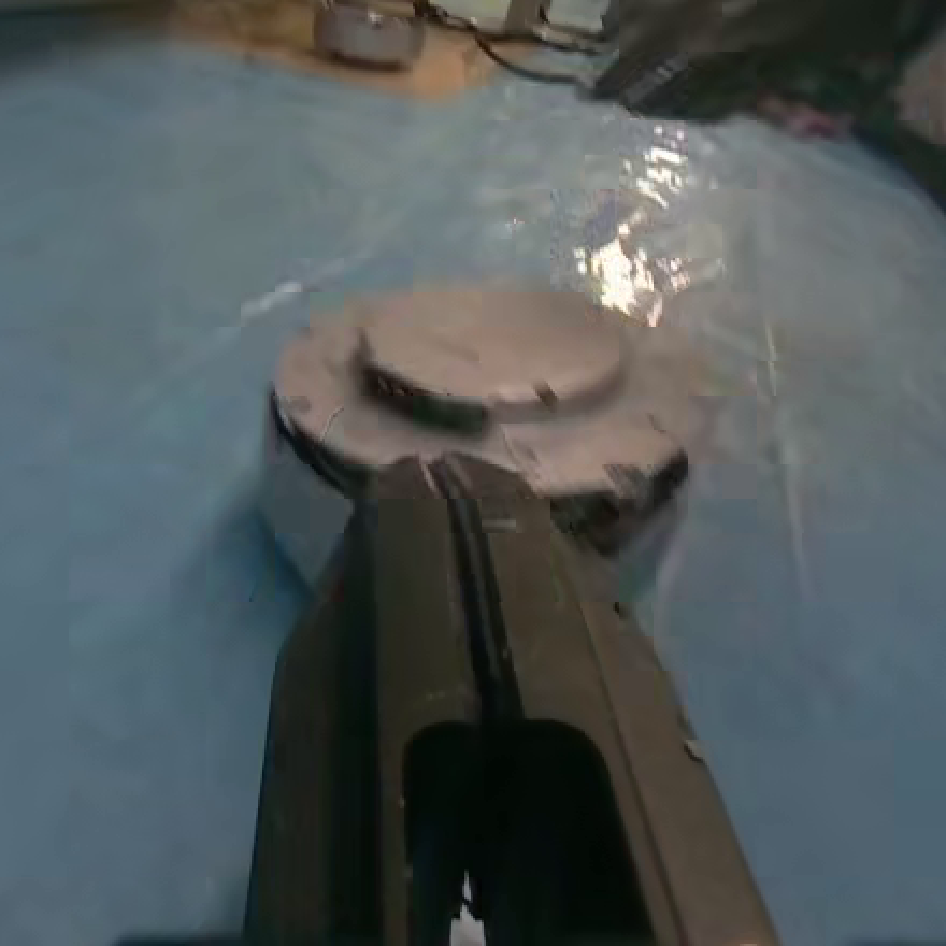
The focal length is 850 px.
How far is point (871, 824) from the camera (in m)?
0.155
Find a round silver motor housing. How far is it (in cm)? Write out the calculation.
Pixel: (542, 385)
Edges: (268, 446), (695, 400)
Apparent size = √((695 - 268)² + (446 - 400)²) = 429 px
Actual size ≈ 8.7 cm
Distance from the camera = focal length × actual size / apparent size = 850 × 8.7 / 429 = 17.2 cm
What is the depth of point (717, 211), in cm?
46.9
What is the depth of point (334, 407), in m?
0.162
